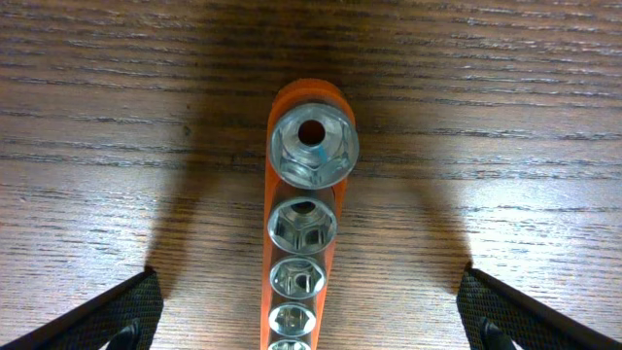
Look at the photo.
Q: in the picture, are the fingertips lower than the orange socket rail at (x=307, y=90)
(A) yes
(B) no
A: A
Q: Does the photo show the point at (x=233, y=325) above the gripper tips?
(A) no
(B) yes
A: A
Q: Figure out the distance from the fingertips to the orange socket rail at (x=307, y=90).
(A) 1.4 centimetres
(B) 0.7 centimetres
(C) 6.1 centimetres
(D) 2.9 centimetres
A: C
